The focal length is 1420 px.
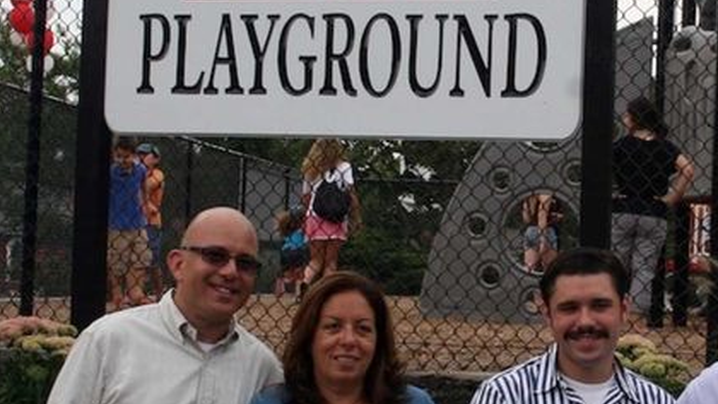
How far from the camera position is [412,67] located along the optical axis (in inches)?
150

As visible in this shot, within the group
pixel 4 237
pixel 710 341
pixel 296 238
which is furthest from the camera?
pixel 296 238

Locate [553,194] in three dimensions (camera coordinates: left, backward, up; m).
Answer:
(-1.40, -10.17, 0.06)

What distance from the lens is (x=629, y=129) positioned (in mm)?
7792

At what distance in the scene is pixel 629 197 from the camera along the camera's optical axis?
29.0 ft

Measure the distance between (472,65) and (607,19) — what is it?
1.23ft

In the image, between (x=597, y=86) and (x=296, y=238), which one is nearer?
(x=597, y=86)

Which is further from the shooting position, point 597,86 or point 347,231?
point 347,231

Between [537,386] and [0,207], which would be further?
[0,207]

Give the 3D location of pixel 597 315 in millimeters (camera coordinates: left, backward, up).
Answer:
(-499, -2942, -238)

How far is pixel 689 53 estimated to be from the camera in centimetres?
1079

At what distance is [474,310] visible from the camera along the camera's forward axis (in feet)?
32.3

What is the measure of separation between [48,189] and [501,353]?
6.35 meters

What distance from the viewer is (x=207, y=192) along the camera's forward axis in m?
15.0

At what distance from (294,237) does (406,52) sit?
36.8ft

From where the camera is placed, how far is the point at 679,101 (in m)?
11.3

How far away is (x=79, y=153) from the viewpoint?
4242 mm

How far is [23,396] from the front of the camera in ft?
16.4

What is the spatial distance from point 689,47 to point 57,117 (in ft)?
17.9

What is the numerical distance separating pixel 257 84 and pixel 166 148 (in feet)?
33.2

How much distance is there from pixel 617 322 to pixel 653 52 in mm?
6602

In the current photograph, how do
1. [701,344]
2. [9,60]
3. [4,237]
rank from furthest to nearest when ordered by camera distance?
[9,60] > [4,237] > [701,344]

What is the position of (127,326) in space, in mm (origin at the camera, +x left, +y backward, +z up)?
(512, -3174, -275)
